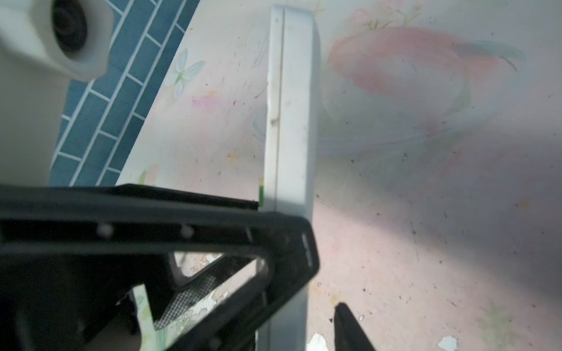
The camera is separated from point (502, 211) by 16.5 centimeters.
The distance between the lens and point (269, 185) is 6.7 centimeters.
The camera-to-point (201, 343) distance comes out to 5.4 centimeters.
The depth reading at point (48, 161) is 9.4 centimeters.
